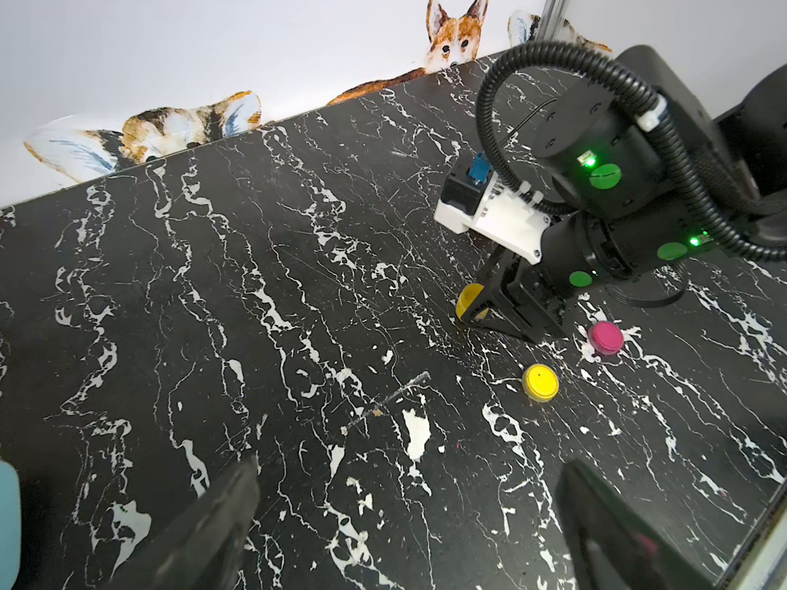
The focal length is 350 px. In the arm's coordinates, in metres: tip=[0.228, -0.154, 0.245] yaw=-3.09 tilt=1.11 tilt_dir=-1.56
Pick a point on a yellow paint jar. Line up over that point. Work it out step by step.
Yellow paint jar: pixel (540, 381)
Where the gripper would land: (388, 532)
Gap right in the image ≈ 0.147 m
Gap up in the image ≈ 0.116 m
Image right, in the arm's axes = (cos(yaw), sin(yaw)) = (cos(-3.09), sin(-3.09)) = (-0.999, -0.052)
Image up, in the arm's axes = (-sin(yaw), cos(yaw)) = (0.052, -0.999)
Move = gap right × image right + gap up × image up = 0.147 × (-0.999, -0.052) + 0.116 × (0.052, -0.999) = (-0.141, -0.124) m
New position = tip + move = (0.228, -0.154) + (-0.141, -0.124) = (0.087, -0.278) m
Length of the move = √((-0.141)² + (-0.124)²) = 0.188 m
Lined up already (within 0.02 m)? 0.188 ≥ 0.02, so no
